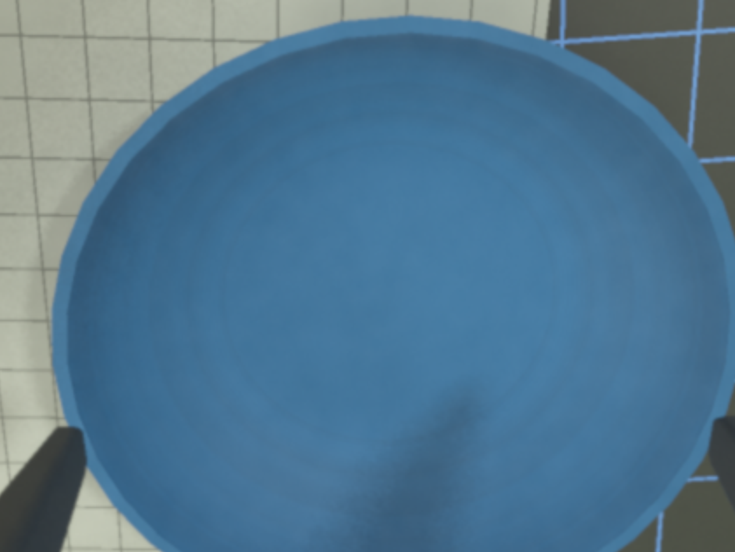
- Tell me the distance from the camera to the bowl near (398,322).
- 22.4 cm
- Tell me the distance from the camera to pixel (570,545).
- 22.4 cm
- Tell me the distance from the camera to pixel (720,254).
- 19.1 cm
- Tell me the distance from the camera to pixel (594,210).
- 20.8 cm
